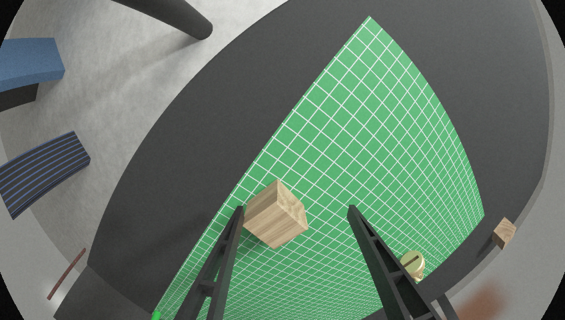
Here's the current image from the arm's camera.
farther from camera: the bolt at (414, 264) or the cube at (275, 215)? The bolt is deeper.
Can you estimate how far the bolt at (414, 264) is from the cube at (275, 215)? I get 17.5 cm.
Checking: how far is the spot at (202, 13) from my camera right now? I'd estimate 56.3 cm.
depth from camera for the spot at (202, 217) Around 14.2 cm.
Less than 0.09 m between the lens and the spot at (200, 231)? nope
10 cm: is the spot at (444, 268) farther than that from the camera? yep
